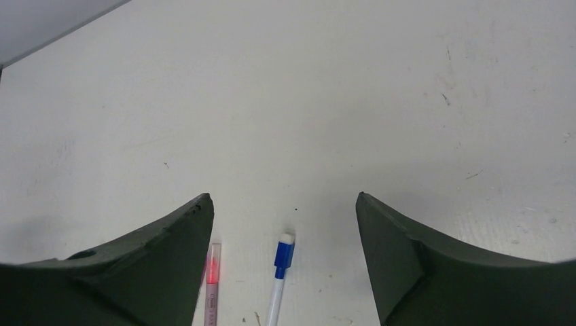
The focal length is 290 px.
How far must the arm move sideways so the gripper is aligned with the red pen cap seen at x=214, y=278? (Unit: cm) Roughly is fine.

left by 8 centimeters

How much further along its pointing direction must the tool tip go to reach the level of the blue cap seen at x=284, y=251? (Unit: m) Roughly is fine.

0.03 meters

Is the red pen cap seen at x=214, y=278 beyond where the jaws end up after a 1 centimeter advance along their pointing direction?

yes

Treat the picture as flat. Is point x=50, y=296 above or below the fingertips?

below

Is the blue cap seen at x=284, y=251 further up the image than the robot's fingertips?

no

